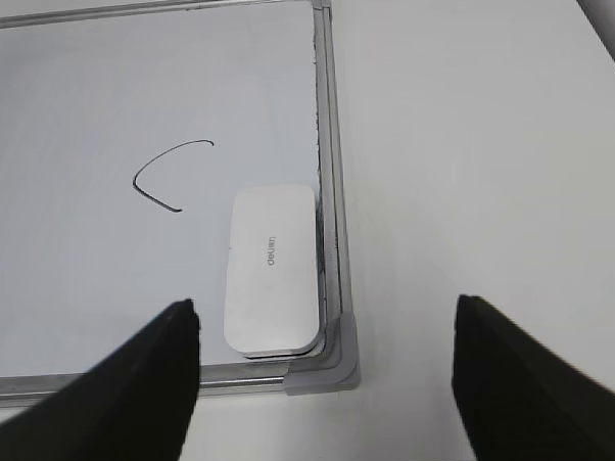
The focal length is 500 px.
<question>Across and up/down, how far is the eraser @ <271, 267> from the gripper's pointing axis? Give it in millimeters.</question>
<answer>Left by 32 millimeters, down by 89 millimeters</answer>
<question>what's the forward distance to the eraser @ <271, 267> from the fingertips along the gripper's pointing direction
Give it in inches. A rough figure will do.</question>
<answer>8 inches</answer>
